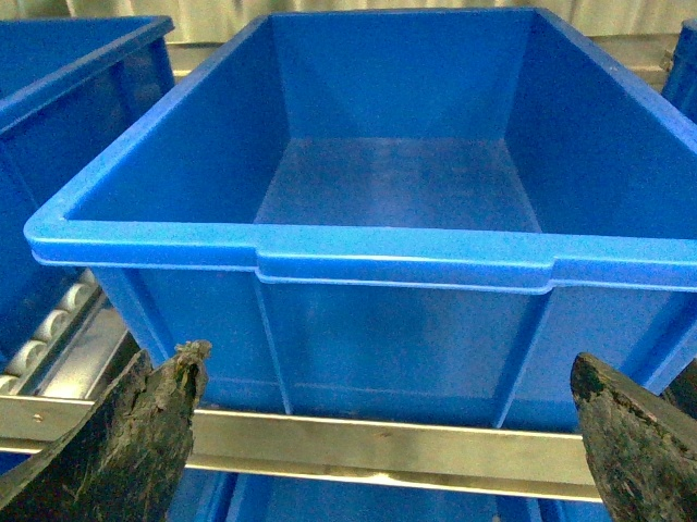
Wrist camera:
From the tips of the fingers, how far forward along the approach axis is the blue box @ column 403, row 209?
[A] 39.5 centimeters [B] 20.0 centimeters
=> A
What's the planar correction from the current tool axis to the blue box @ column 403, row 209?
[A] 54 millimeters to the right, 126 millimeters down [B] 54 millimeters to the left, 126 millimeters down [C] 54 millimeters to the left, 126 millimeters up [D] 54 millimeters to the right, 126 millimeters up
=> A
